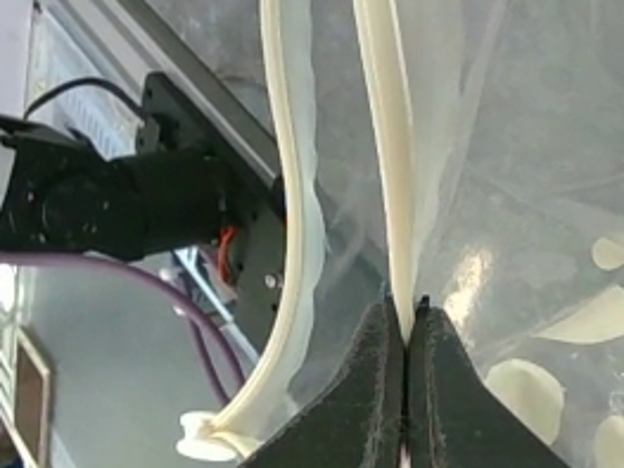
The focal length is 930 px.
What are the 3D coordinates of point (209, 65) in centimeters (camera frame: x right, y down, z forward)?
(-6.3, -10.7, 59.8)

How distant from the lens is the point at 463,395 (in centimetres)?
10.3

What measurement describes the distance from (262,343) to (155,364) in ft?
0.582

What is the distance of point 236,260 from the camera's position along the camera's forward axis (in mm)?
596

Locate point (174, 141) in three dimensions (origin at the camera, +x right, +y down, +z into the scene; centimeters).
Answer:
(-9.0, -6.2, 63.0)

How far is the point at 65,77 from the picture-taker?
78.5cm

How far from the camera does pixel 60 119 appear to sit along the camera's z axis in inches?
31.79

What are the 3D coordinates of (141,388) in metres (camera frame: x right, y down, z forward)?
(-0.135, 0.124, 0.774)

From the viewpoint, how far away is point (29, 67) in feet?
2.773

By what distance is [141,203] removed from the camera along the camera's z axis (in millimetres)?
543

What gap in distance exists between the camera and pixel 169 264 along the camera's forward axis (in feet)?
2.258

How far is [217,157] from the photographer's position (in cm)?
58.7

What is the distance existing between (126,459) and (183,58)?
37.9cm

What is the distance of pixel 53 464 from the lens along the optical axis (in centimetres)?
98.6
